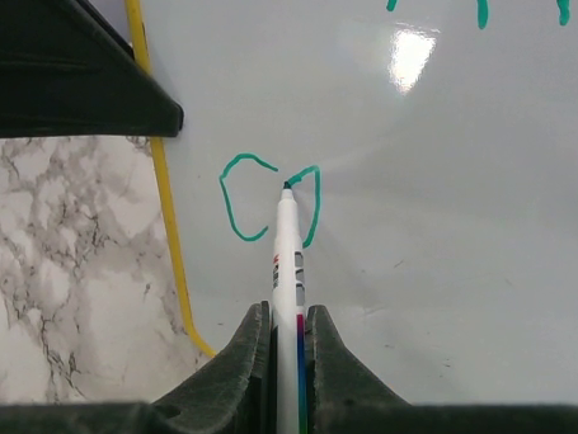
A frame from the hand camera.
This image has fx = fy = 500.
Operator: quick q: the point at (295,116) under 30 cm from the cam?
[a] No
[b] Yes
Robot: [b]
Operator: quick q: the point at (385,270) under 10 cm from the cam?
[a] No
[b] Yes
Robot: [a]
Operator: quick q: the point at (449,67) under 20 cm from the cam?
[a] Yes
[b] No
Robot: [a]
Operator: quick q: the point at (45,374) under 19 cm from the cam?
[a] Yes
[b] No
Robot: [b]
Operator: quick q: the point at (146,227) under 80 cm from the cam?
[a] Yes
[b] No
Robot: [a]
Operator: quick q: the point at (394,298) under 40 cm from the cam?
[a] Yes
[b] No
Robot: [a]
